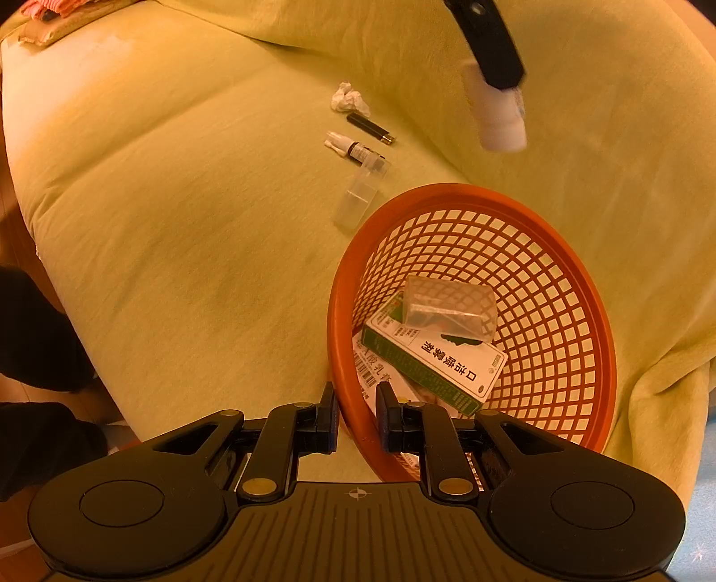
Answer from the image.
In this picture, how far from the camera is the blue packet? can't see any blue packet
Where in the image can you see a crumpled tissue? (349,100)
